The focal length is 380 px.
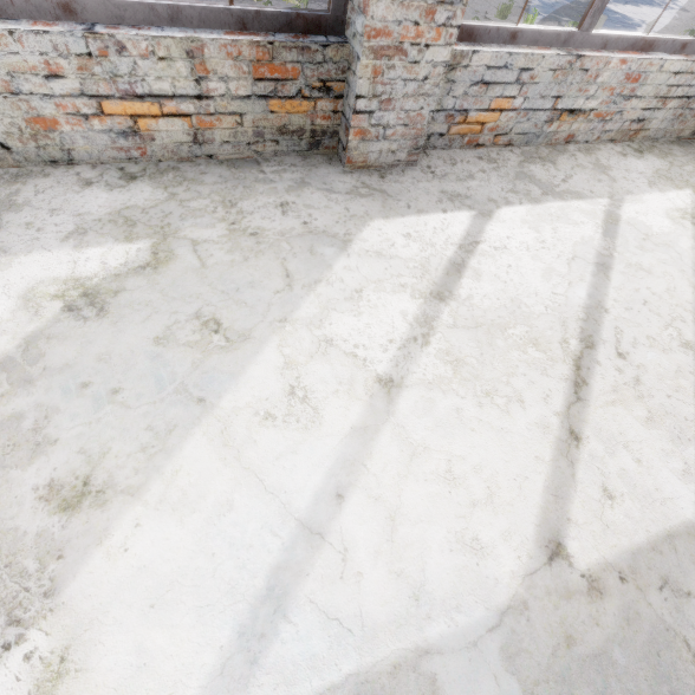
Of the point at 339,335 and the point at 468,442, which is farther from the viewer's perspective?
the point at 339,335

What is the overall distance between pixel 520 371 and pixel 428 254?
933mm

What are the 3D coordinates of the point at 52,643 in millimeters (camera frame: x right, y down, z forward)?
(-942, 947, 1203)

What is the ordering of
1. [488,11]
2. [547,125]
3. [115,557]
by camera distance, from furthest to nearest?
1. [488,11]
2. [547,125]
3. [115,557]

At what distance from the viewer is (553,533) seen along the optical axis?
63.6 inches

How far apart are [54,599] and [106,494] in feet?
1.12

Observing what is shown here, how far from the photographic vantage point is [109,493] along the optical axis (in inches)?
57.3

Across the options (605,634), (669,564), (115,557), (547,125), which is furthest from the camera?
(547,125)

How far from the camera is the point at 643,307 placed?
8.14ft

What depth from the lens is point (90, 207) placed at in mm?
2245

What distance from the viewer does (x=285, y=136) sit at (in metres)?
2.68

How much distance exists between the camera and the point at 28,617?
1.23 metres

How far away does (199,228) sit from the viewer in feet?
7.48

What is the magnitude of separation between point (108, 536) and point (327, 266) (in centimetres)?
166

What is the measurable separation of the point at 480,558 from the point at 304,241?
1901mm

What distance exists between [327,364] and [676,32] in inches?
623

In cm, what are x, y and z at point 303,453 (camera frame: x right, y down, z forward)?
(-19, 46, 165)

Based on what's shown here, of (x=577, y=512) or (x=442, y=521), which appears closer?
(x=442, y=521)

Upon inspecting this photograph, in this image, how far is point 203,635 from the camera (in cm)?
127

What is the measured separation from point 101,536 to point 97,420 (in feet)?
1.53

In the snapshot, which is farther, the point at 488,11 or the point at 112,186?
the point at 488,11

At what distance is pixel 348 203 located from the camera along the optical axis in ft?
8.57

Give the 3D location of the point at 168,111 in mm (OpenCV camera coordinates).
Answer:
(-1095, -1442, 2335)
